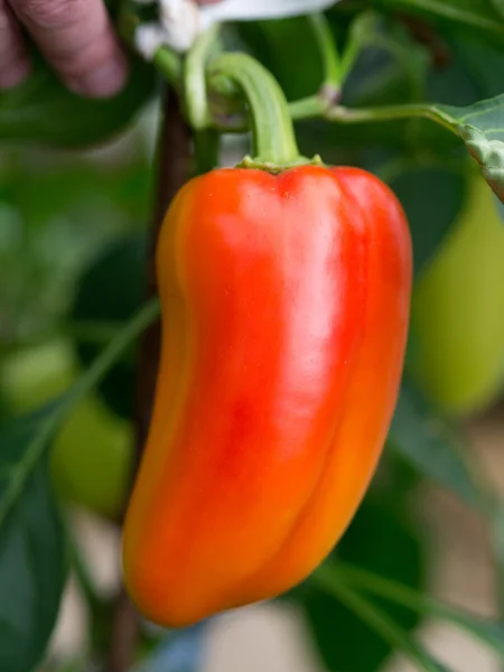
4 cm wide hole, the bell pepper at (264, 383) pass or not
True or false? false
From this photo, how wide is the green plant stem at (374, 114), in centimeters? 0.4
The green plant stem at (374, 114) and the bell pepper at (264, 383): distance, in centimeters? 9.1
